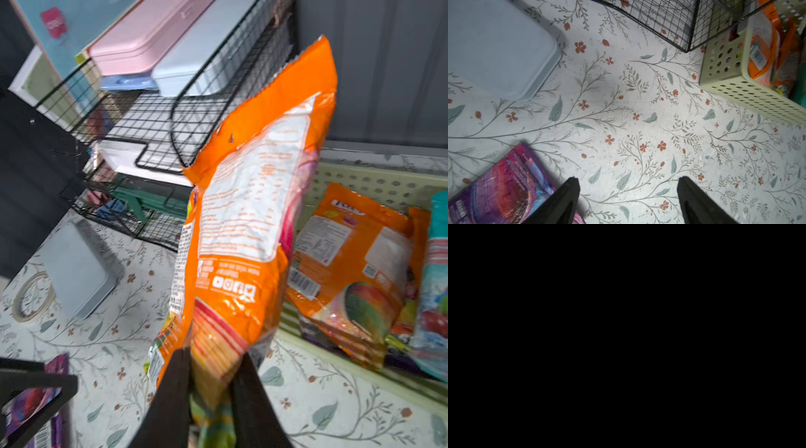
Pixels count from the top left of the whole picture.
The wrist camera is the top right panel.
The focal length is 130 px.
- If I want the fingers aimed exactly at the basket seen at (729, 90), how do I shift them without going forward (centimeters)?
= right: 18.2 and up: 1.8
- Horizontally speaking, is the purple bag seen at (502, 184) right of the tool tip?
= no
- What's the tool-frame vertical offset between the gripper's line and the purple bag seen at (502, 184) (centimeters)?
= down: 4.3
- How far forward must the end effector still travel before its fingertips draw level with the basket seen at (729, 90) (centimeters)?
= 15.2
- What is the remaining forward travel for the fingers to reach the purple bag seen at (502, 184) (centimeters)?
= 2.8
